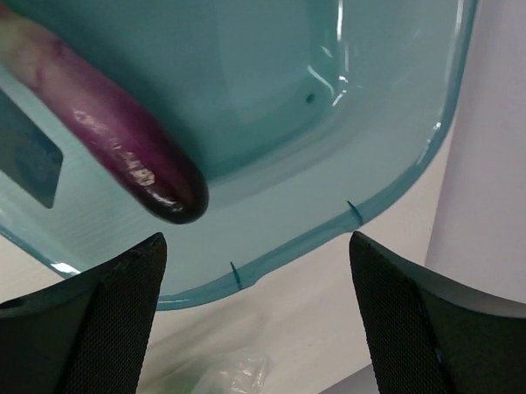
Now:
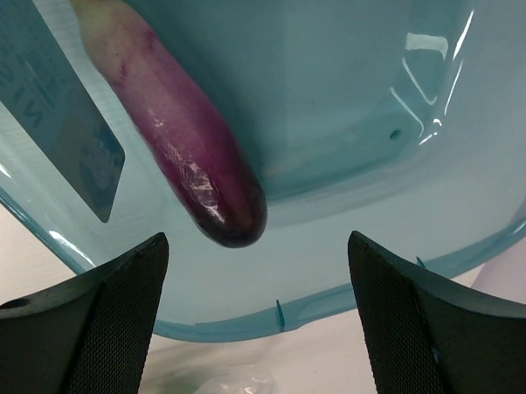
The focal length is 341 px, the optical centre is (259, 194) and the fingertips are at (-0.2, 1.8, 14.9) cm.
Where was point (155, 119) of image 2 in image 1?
[78, 114]
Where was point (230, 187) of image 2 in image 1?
[164, 167]
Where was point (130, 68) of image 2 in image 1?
[45, 74]
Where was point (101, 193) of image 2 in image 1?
[42, 184]
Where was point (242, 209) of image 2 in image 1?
[182, 186]
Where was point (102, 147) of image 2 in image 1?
[37, 147]
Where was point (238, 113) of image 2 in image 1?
[160, 101]
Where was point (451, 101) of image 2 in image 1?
[349, 58]
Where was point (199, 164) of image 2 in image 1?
[127, 148]
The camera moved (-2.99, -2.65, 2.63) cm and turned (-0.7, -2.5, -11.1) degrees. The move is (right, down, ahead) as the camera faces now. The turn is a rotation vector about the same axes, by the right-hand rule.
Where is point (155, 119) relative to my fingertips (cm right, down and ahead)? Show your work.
Match in image 1: (78, 114)
Lens distortion: small
Corrected for the turn = (78, 114) rotated by (0.7, 2.5, 11.1) degrees = (115, 80)
Shift in x = 115 − 155 = -40 px
Pixels from centre = 115 − 259 = -144 px
Depth = (focal length × move right − pixels from centre × move ahead) / shift = (341 × (-2.99) − (-144) × 2.63) / (-40) = (-1019.59 − (-378.72)) / (-40) = -640.87 / (-40) = 16.0 cm
Right of the camera = (x − centre x) × depth / focal length = (155 − 259) × 16.0 / 341 = -4.9 cm
Down from the camera = (y − centre y) × depth / focal length = (119 − 194) × 16.0 / 341 = -3.5 cm
From the fingertips = (right, down, depth) − fingertips = (-4.9, -3.5, 16.0) − (-0.2, 1.8, 14.9) = (-4.7, -5.3, 1.1) cm
Is that point where the fingertips would close? no
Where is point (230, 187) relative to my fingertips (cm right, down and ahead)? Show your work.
Match in image 1: (164, 167)
Lens distortion: small
Corrected for the turn = (164, 167) rotated by (0.7, 2.5, 11.1) degrees = (187, 147)
Shift in x = 187 − 230 = -43 px
Pixels from centre = 187 − 259 = -72 px
Depth = (focal length × move right − pixels from centre × move ahead) / shift = (341 × (-2.99) − (-72) × 2.63) / (-43) = (-1019.59 − (-189.36)) / (-43) = -830.23 / (-43) = 19.3 cm
Right of the camera = (x − centre x) × depth / focal length = (230 − 259) × 19.3 / 341 = -1.6 cm
Down from the camera = (y − centre y) × depth / focal length = (187 − 194) × 19.3 / 341 = -0.4 cm
From the fingertips = (right, down, depth) − fingertips = (-1.6, -0.4, 19.3) − (-0.2, 1.8, 14.9) = (-1.4, -2.2, 4.4) cm
Is that point where the fingertips would close? no
